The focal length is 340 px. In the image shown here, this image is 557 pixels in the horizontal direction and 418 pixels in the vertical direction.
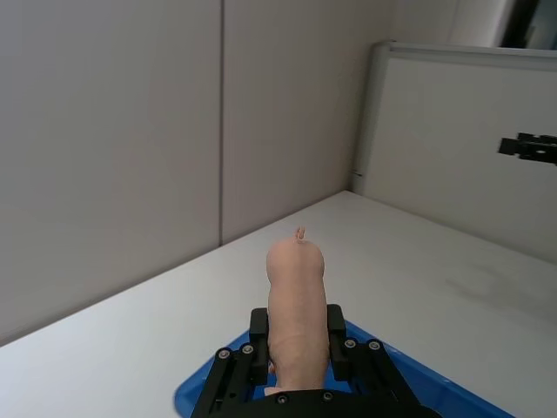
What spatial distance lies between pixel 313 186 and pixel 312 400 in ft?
2.242

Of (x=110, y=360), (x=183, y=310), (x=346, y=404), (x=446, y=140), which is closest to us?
(x=346, y=404)

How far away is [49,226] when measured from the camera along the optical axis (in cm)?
37.9

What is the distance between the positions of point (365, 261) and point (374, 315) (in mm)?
138

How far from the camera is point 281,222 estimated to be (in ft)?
2.301

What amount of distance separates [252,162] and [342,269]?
240 millimetres

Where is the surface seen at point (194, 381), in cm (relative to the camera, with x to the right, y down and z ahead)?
(-6.9, 14.3, 27.3)

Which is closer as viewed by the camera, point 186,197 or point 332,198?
point 186,197

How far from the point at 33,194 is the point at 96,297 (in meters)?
0.164

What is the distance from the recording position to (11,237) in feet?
1.164

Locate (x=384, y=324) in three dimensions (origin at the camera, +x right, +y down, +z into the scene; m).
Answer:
(0.142, 0.164, 0.465)

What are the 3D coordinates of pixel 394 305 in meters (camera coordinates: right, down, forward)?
(0.170, 0.150, 0.507)

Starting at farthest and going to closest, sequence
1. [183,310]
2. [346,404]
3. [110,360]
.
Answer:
[183,310], [110,360], [346,404]

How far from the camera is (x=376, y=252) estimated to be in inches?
25.19

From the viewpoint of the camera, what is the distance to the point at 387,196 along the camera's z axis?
2.738ft

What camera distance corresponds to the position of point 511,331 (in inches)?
18.73

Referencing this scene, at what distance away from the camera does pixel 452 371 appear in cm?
40.4

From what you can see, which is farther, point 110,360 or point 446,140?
point 446,140

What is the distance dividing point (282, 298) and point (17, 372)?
13.30 inches

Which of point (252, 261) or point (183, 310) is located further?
point (252, 261)

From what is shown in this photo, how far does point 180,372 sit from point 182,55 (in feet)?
1.238

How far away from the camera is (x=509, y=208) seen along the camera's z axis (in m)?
0.683

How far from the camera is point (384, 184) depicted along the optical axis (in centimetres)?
83.0
